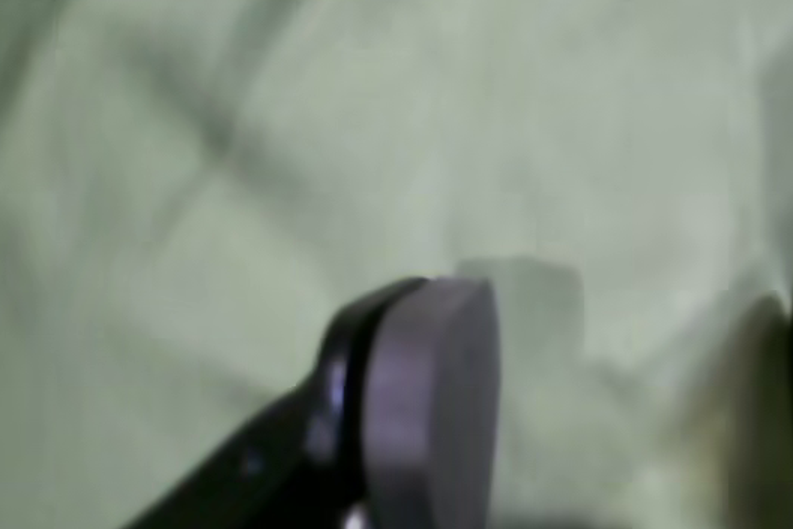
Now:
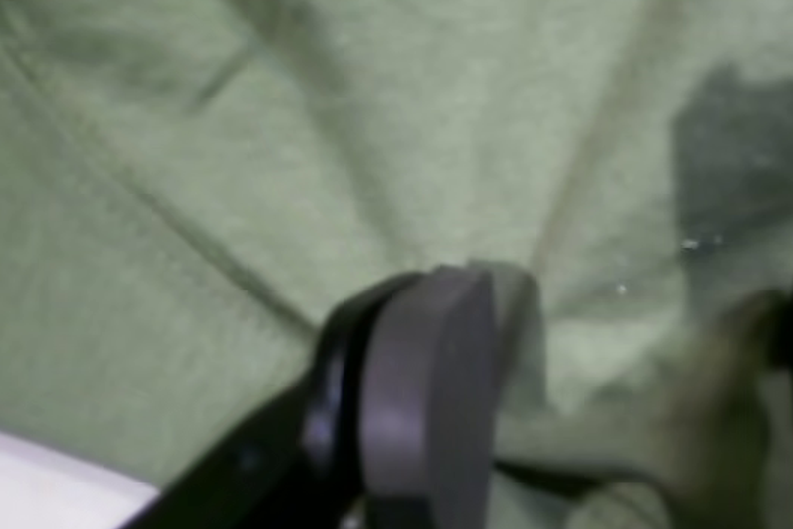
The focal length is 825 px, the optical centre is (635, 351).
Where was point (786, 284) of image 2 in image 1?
moved
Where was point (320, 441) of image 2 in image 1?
on the gripper
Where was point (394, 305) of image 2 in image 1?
on the gripper
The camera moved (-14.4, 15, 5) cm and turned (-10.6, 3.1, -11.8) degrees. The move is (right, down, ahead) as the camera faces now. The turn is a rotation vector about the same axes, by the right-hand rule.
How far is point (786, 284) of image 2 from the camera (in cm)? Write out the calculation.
Same point in image 1: it moved, so can't triangulate
Estimated depth: about 11.6 cm
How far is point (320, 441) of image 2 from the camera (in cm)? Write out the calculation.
Same point in image 1: it moves with the camera, so can't triangulate
Estimated depth: about 8.0 cm
